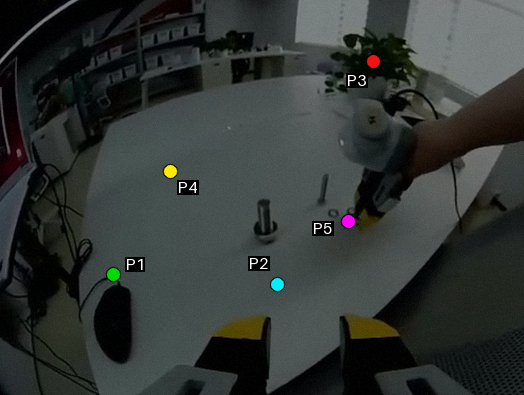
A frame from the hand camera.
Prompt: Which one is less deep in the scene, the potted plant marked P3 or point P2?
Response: It's point P2.

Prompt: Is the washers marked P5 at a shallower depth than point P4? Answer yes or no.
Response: yes

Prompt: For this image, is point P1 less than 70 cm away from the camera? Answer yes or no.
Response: yes

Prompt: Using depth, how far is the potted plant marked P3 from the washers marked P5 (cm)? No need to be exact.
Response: Estimated: 82 cm.

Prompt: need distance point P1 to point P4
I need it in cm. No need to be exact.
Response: Around 27 cm, point to point.

